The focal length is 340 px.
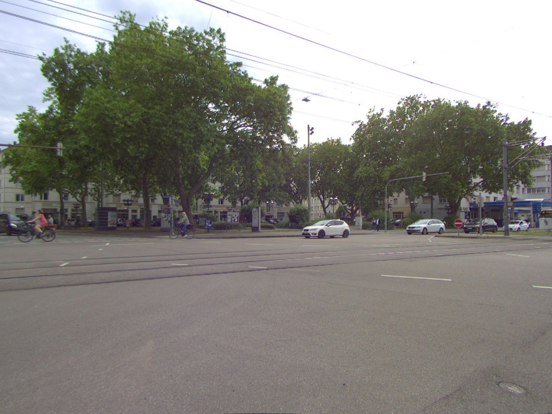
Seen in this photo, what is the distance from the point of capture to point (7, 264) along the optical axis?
8.84 metres

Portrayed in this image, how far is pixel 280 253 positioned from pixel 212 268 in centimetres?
367

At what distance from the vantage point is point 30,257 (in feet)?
34.2

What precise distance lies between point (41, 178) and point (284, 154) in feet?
128

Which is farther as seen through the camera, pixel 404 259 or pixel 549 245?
pixel 549 245

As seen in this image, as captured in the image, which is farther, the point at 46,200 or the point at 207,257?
the point at 46,200

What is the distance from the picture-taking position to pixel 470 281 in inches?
290

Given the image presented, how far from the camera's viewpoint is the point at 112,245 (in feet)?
48.3

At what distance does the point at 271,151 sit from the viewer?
3315 cm

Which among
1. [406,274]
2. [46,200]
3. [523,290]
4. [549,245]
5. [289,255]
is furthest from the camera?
[46,200]

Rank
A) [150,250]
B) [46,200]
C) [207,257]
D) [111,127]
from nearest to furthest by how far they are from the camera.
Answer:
[207,257] < [150,250] < [111,127] < [46,200]

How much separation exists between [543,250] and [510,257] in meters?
3.47

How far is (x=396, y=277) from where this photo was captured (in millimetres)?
7678

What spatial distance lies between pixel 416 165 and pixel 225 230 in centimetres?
3439

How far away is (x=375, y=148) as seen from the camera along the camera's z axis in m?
72.0

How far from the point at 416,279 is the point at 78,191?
2448 inches

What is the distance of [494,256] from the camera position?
1166 centimetres

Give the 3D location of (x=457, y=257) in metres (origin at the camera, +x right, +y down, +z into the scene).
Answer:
(5.83, 1.56, 11.16)

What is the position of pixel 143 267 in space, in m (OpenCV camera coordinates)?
(-3.36, 1.48, 8.45)

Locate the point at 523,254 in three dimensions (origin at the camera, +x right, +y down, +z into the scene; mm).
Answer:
(8805, 1613, 12452)

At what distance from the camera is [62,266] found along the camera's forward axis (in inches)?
331

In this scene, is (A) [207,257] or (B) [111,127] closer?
(A) [207,257]

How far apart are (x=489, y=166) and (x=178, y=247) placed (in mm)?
58352
